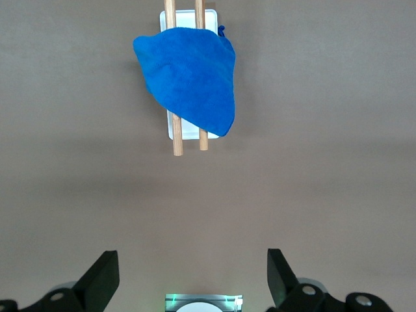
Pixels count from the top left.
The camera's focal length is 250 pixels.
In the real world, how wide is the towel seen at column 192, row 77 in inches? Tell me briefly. The towel seen at column 192, row 77 measures 5.5 inches across.
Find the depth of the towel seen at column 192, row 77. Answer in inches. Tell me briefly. From the lens, the towel seen at column 192, row 77 is about 14.2 inches away.
